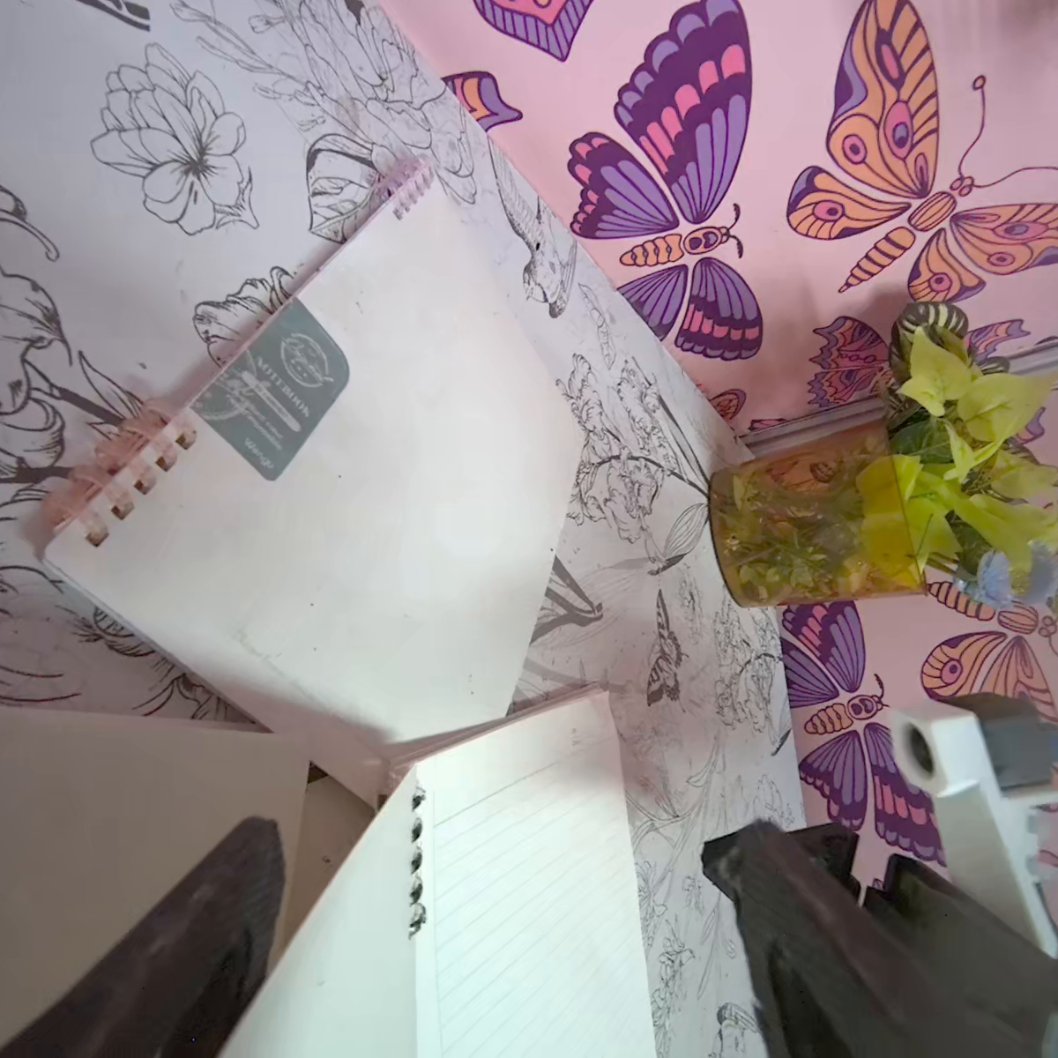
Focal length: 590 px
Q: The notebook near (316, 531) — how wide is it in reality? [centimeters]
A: 17.6
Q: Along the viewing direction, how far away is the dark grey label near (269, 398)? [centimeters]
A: 20.7
